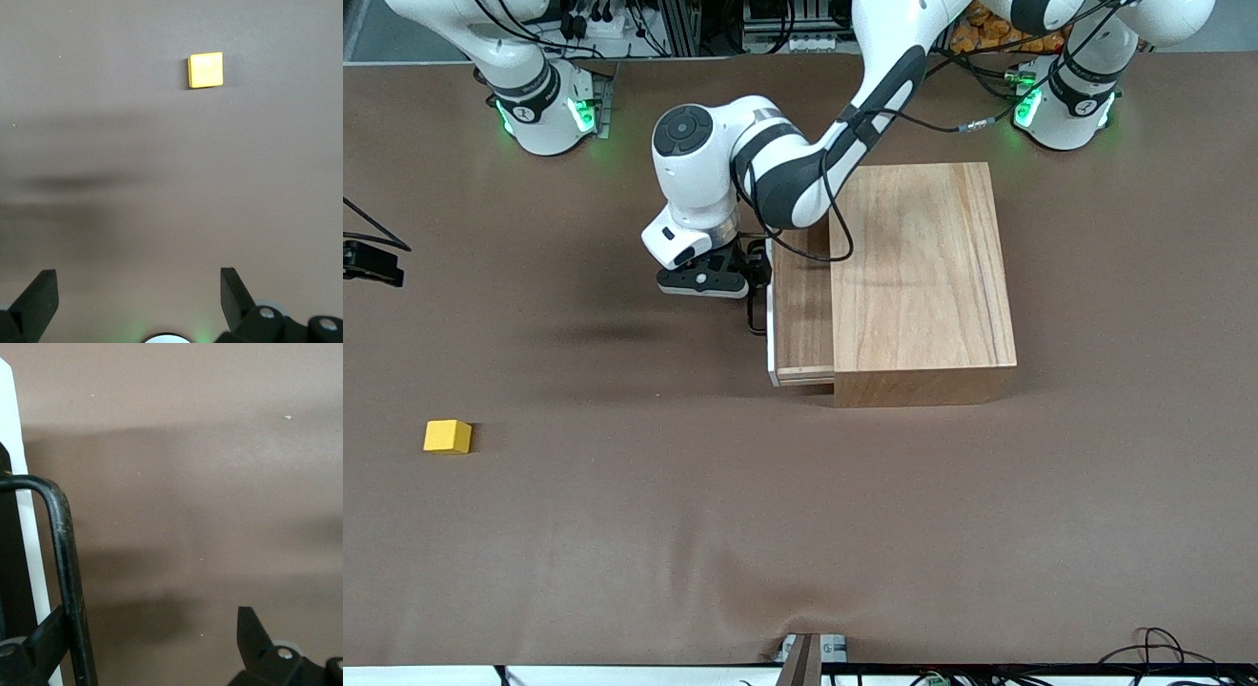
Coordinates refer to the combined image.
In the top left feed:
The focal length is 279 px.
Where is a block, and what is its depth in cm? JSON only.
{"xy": [206, 69], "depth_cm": 44.7}
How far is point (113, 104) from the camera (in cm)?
50.4
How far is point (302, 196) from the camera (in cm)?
54.9
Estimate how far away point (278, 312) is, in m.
0.105
